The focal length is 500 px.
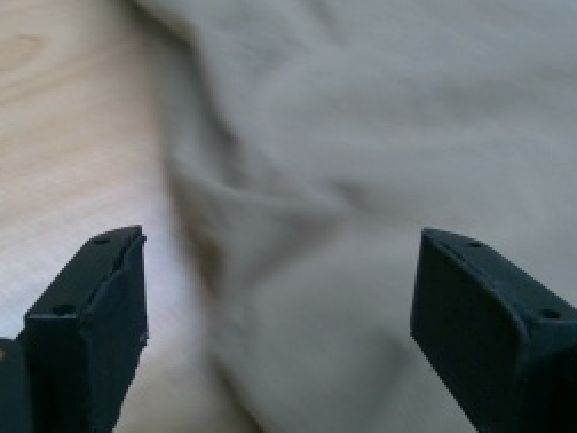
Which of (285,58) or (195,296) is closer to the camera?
(195,296)

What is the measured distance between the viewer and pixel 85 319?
2.62 inches

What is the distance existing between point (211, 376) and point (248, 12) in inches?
4.99

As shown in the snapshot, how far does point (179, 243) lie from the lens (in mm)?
135

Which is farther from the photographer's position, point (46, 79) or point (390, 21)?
point (390, 21)

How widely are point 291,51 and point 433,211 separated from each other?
7.3cm

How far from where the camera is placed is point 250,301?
4.48 inches

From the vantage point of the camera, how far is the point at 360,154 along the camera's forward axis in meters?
0.159

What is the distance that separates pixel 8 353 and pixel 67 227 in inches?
3.01

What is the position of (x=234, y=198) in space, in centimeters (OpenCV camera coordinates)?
(-1.4, -0.5, 12.9)

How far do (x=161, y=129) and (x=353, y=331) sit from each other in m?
0.089

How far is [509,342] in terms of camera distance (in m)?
0.075

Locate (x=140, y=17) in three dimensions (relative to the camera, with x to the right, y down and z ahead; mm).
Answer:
(-55, -74, 182)

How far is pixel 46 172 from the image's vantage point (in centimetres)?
14.1

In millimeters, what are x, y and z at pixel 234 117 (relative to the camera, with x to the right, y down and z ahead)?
(-16, -29, 146)

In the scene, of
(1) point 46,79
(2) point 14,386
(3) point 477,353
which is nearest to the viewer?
(2) point 14,386

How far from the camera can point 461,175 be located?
0.169 m

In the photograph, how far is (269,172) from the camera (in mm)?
137

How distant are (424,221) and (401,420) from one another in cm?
6.3

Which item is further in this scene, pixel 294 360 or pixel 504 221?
pixel 504 221

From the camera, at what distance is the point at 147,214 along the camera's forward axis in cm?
14.2

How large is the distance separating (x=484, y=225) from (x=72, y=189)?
0.404 ft

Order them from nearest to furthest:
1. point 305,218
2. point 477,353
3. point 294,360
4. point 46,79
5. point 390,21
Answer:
point 477,353
point 294,360
point 305,218
point 46,79
point 390,21
